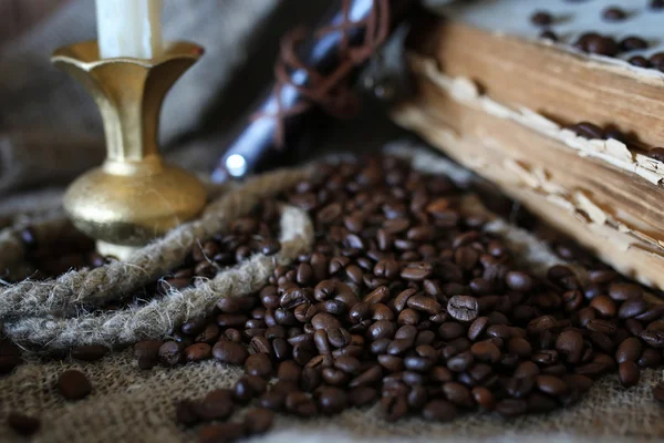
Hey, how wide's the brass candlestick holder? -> 0.047 m
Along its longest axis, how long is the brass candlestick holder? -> 0.071 m
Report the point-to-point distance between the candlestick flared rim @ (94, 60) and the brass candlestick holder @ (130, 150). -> 0.036 m
